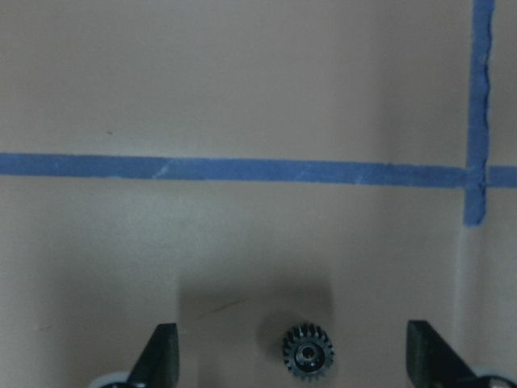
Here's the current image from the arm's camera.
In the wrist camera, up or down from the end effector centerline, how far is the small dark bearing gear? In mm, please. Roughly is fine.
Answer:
Down 12 millimetres
